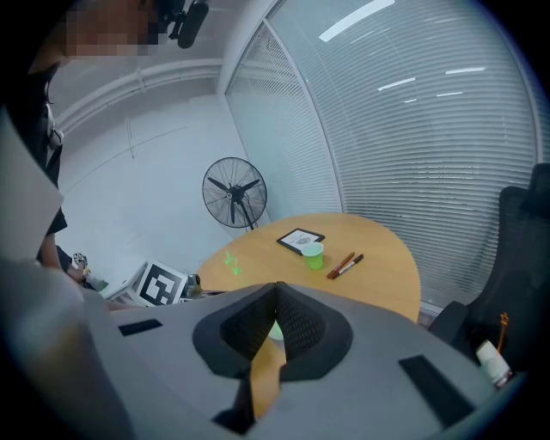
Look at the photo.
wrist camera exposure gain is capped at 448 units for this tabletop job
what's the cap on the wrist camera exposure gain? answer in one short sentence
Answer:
the exposure gain is capped at 448 units.
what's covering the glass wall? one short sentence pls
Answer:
the glass wall is covered by horizontal blinds.
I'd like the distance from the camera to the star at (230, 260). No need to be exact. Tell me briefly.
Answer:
The star at (230, 260) sits 66 cm from the camera.
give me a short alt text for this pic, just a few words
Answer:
gripper facing a wooden table and black fan
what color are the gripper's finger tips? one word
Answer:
black
